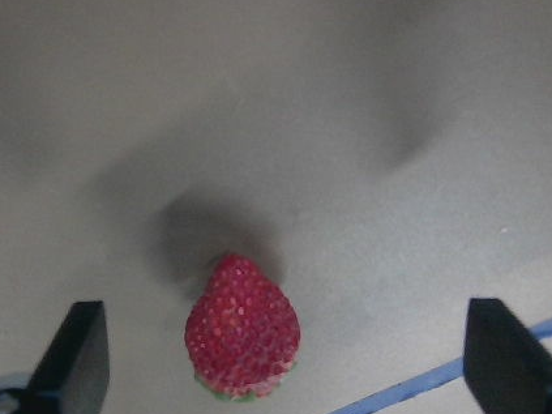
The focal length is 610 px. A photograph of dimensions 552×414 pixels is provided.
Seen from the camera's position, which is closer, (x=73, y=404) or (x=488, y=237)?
(x=73, y=404)

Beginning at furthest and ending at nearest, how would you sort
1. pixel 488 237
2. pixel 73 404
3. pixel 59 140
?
pixel 488 237
pixel 59 140
pixel 73 404

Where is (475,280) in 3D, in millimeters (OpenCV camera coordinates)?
(57, 21, 181)

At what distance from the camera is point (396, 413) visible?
227 mm

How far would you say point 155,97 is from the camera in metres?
0.134

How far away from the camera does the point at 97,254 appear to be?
0.165 m

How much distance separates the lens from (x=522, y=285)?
7.24 inches

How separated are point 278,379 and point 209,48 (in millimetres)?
88

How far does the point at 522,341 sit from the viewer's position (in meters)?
0.126

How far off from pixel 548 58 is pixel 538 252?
6.2 cm

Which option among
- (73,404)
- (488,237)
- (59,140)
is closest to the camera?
(73,404)

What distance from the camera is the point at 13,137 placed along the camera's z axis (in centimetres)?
13.8

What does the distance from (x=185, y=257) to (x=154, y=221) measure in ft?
0.052

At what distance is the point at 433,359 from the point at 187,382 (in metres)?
0.082

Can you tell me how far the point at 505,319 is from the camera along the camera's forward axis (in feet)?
0.446

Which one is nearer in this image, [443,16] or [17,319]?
[443,16]

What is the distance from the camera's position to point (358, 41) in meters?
0.128

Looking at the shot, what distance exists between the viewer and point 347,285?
179 millimetres

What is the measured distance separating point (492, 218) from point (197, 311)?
8.2 centimetres

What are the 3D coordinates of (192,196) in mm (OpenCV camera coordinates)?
(-21, -3, 154)

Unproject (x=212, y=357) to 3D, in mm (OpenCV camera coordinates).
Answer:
(-17, 39, 161)

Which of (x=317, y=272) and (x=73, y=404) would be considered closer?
(x=73, y=404)

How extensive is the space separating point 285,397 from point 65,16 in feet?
0.489
